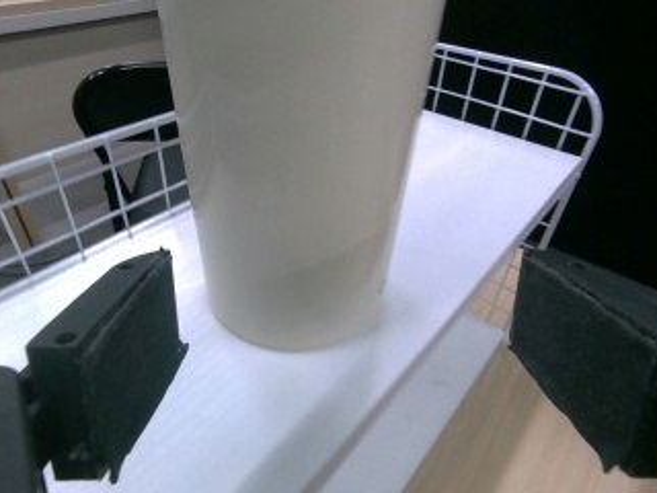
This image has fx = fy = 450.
The cream tumbler seen at (298, 167) or the spot at (196, 411), farther from camera?
I'd go with the spot at (196, 411).
